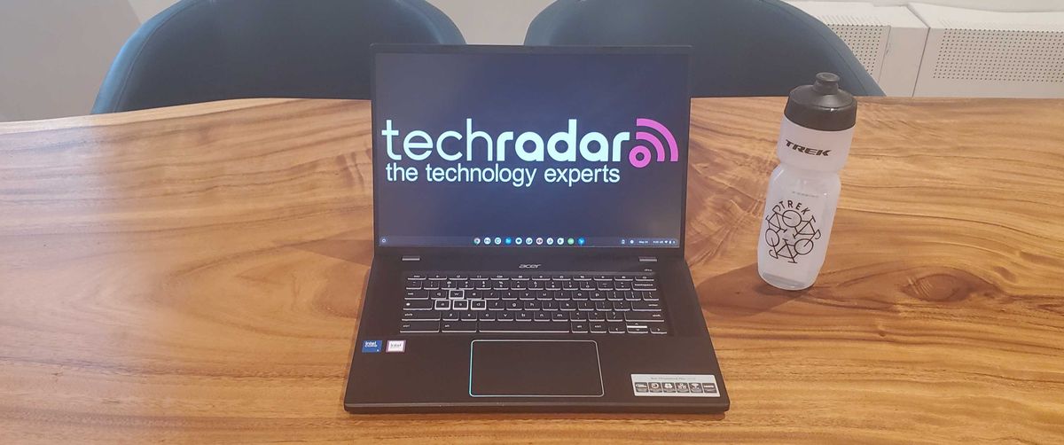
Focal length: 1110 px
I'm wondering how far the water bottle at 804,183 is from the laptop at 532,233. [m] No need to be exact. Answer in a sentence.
My estimate is 0.3 meters.
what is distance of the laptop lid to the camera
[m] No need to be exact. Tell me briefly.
Looks like 1.2 meters.
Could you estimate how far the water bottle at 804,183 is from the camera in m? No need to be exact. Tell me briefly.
1.2 meters or so.
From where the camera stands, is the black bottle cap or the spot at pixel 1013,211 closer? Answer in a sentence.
The black bottle cap is nearer.
